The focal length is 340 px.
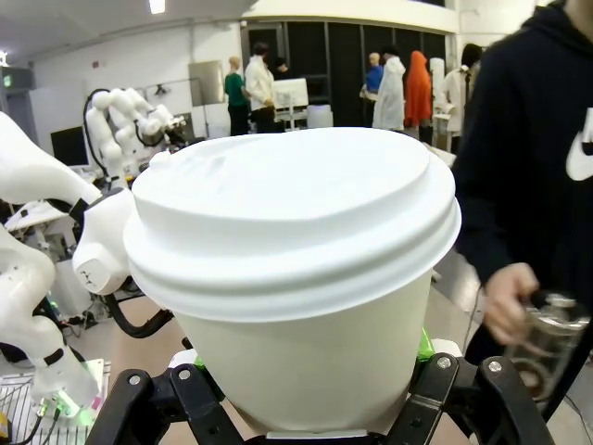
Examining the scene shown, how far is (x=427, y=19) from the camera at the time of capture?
228.10 inches

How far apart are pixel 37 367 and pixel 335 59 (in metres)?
6.611

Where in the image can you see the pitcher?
(547,342)

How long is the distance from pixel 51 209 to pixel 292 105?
3.848 m

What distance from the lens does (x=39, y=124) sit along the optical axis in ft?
15.321

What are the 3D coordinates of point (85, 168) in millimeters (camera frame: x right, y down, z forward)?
(-1812, -523, 2466)

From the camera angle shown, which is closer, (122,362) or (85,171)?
(122,362)

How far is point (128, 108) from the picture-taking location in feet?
6.009

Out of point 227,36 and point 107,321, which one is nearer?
point 107,321

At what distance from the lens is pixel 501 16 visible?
4555mm

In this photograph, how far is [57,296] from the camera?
1.941 meters

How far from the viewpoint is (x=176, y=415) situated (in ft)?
0.317

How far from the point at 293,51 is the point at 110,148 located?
193.56 inches

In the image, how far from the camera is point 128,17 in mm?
3965

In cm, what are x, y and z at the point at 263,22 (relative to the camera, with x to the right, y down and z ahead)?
(-61.8, -381.2, 540.4)

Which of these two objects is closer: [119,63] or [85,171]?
[85,171]

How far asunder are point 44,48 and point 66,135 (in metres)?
3.631

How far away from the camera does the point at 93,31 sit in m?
4.124

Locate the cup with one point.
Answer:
(306, 279)
